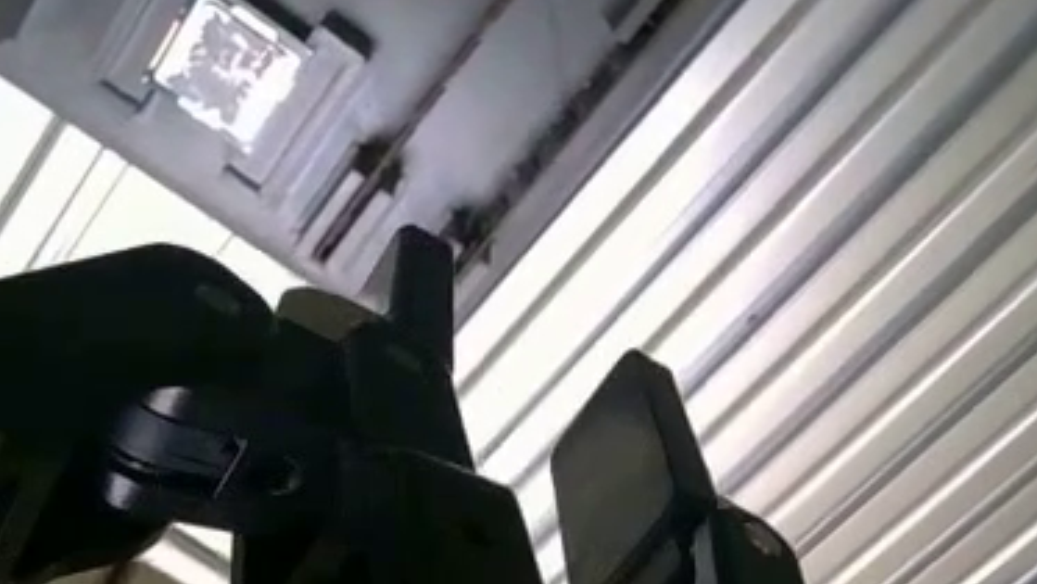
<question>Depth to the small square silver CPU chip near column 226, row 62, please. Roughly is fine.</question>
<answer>12 inches</answer>
